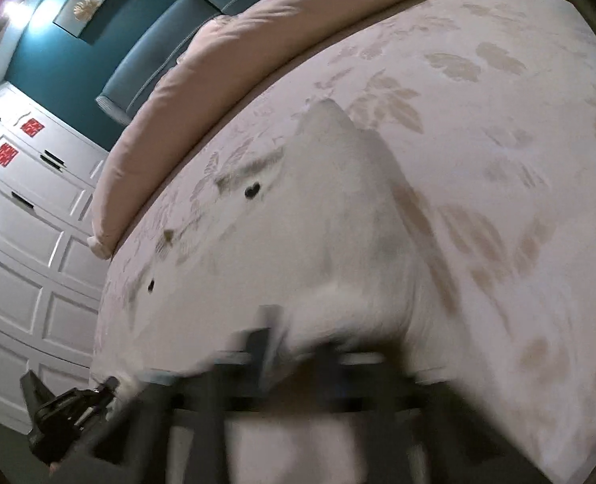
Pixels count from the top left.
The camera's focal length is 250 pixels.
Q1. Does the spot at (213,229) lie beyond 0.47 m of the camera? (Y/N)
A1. N

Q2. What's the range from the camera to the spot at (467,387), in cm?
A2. 9.3

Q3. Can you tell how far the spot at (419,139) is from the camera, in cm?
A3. 18.7

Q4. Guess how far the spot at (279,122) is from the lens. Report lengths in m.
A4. 0.351

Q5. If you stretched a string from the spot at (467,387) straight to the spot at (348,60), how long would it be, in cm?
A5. 46.5

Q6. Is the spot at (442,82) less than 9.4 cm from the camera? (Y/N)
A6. N

